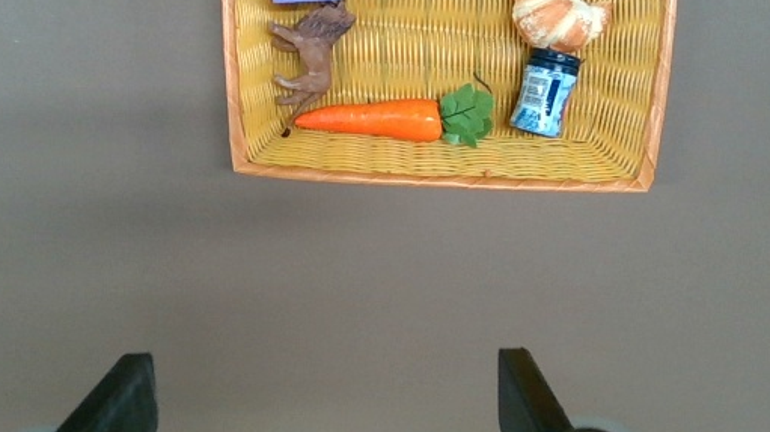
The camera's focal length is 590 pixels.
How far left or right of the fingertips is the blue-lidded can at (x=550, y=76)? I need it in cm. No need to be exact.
right: 18

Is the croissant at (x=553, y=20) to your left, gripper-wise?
No.

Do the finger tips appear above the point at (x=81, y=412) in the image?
Yes.

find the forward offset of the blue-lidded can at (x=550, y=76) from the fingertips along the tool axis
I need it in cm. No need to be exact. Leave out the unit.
38

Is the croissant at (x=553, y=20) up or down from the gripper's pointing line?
up

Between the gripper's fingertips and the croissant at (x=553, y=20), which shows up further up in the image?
The croissant at (x=553, y=20).

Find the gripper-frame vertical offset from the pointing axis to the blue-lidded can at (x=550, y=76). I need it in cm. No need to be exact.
up: 8

